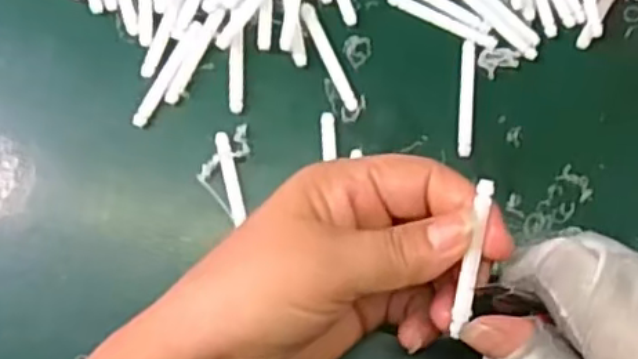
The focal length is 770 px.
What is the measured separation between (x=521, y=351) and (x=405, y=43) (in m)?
0.182

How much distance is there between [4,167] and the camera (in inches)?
15.42

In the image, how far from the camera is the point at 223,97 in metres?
0.391

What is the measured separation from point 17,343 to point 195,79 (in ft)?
0.493

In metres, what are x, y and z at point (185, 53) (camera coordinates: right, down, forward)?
(-0.064, -0.062, 0.395)

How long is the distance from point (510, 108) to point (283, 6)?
4.88 inches

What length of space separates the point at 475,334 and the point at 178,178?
0.178 meters

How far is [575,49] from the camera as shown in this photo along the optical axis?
1.257 feet

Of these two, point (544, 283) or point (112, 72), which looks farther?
point (112, 72)

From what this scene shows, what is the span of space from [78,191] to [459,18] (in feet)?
0.674

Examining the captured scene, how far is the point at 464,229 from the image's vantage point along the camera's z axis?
27.4cm

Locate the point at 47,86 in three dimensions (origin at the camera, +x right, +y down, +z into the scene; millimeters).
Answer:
(-128, -44, 395)

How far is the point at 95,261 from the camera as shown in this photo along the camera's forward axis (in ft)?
1.268

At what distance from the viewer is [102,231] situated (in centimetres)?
38.8

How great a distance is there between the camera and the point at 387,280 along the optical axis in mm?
276

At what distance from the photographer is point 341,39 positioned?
0.392 m

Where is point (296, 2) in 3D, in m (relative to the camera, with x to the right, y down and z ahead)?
(-0.010, -0.088, 0.392)

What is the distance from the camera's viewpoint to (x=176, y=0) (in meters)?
0.399

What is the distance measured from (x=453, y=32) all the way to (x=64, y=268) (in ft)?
0.729

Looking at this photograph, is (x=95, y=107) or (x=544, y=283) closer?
(x=544, y=283)

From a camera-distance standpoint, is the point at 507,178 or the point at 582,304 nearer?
the point at 582,304
